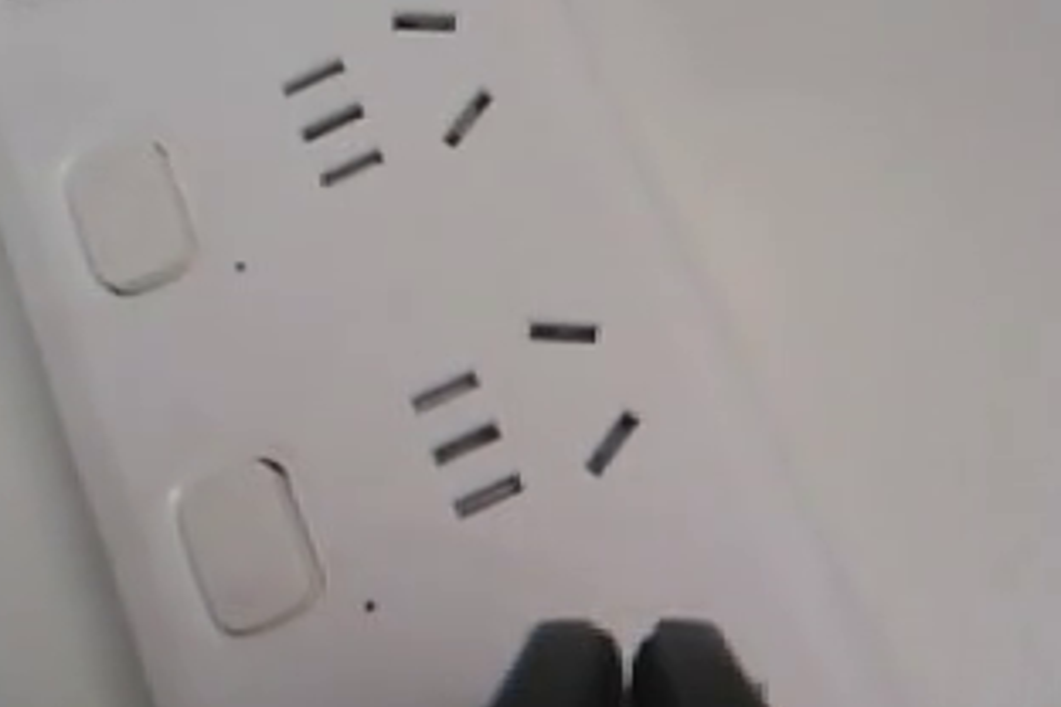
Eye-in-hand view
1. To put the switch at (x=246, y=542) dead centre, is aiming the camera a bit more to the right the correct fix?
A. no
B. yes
A. no
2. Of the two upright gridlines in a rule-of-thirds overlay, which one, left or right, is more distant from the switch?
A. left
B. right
B. right
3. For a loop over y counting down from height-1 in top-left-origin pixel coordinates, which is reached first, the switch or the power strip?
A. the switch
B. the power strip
A. the switch
